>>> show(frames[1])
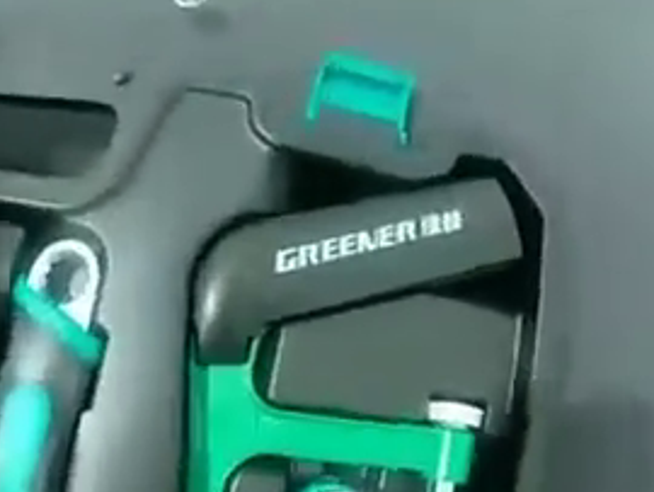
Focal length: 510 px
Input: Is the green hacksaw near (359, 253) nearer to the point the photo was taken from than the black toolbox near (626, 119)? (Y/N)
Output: Y.
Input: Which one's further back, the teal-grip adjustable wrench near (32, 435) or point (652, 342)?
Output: Point (652, 342).
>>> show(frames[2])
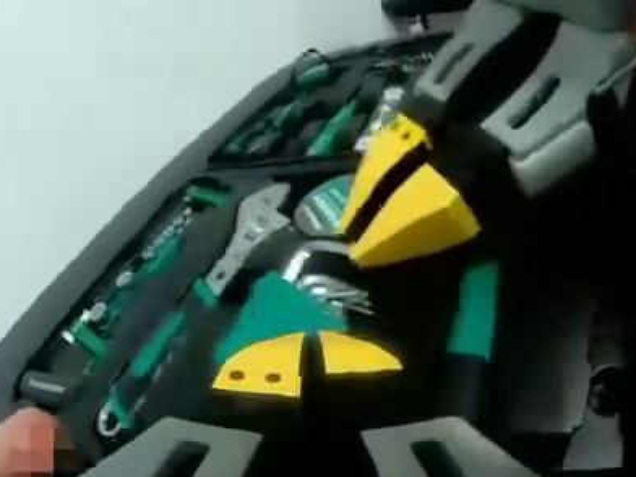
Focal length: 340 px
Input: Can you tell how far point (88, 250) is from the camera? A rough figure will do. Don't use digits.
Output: Fifteen inches.
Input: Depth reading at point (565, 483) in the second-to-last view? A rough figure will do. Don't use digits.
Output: Five inches.
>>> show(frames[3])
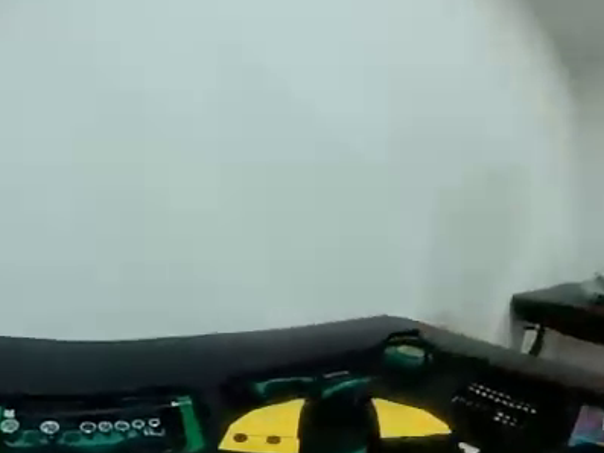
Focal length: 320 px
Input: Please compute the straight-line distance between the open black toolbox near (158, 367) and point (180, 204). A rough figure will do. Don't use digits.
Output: Nine inches.
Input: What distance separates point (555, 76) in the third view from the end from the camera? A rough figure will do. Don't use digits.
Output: Eight inches.
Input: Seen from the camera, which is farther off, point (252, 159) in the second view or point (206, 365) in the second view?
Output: Point (252, 159) in the second view.
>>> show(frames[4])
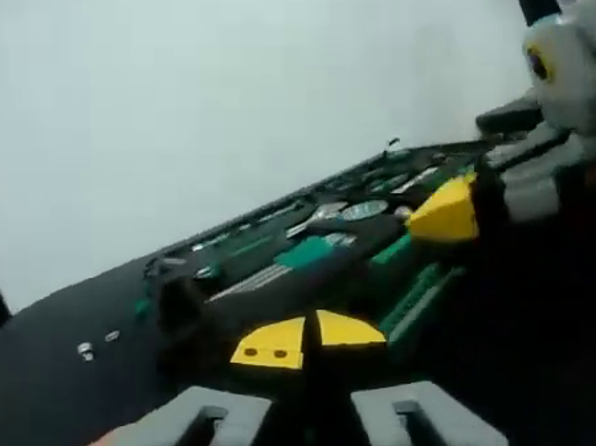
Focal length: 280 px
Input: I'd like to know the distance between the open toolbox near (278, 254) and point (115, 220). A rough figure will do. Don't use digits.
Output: Eighteen inches.
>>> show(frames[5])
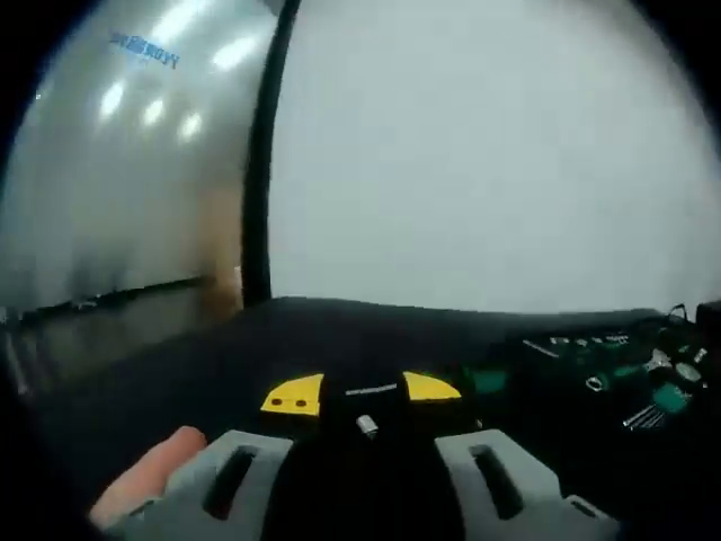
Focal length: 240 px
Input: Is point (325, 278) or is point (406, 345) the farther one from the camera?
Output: Point (325, 278).
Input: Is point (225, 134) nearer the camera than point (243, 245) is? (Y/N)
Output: Y.
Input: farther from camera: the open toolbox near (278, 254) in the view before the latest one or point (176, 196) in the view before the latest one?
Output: Point (176, 196) in the view before the latest one.
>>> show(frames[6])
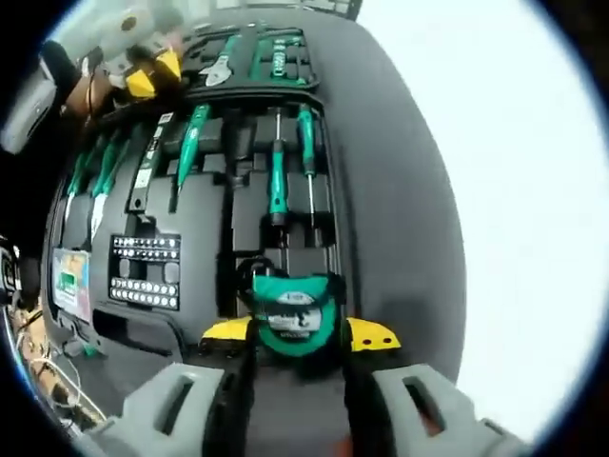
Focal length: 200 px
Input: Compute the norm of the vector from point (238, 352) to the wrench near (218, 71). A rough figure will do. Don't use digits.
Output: Twelve inches.
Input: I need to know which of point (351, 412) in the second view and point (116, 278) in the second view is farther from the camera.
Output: Point (116, 278) in the second view.
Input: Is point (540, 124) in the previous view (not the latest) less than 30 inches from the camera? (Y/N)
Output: Y.
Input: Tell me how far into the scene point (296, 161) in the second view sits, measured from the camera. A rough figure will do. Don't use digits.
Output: Ten inches.
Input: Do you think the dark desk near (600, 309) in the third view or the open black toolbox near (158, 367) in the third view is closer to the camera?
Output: The open black toolbox.
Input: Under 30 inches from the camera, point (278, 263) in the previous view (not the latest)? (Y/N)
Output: Y.
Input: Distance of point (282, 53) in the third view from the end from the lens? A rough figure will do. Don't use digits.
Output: Twenty-five inches.
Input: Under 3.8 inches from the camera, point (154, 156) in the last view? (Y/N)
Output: N.
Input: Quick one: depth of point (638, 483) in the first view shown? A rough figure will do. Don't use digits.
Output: Six inches.
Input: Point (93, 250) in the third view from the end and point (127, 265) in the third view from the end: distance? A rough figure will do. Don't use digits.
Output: Four inches.
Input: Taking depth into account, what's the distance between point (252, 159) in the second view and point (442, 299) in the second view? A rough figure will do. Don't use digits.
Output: Nine inches.
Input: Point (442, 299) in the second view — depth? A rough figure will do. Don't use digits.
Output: Five inches.
